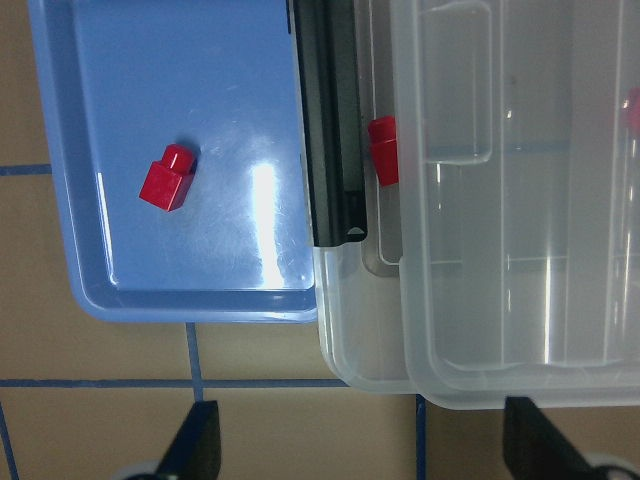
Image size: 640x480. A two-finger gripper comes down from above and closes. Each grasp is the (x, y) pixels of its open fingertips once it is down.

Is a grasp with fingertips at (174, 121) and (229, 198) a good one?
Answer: No

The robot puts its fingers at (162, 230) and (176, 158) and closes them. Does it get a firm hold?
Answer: No

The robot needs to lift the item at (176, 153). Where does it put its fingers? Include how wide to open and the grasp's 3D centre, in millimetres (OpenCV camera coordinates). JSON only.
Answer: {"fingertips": [[148, 162], [200, 187]], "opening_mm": 54, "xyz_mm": [-140, -64, 440]}

